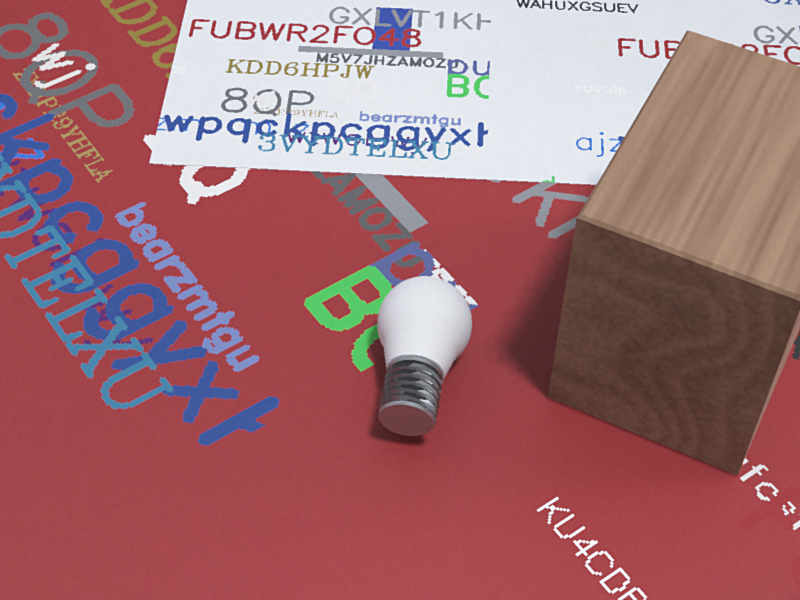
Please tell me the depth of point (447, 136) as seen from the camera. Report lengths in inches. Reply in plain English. The distance from the camera to point (447, 136) is 15.7 inches.
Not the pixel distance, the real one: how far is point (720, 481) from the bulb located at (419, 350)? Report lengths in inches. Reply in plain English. In the real scene, point (720, 481) and the bulb located at (419, 350) are separated by 3.0 inches, point to point.
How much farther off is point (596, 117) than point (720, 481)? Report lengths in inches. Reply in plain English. In this image, point (596, 117) is behind point (720, 481) by roughly 3.0 inches.
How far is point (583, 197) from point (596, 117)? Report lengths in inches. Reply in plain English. The distance of point (583, 197) from point (596, 117) is about 1.3 inches.
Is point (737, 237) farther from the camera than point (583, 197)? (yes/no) No.
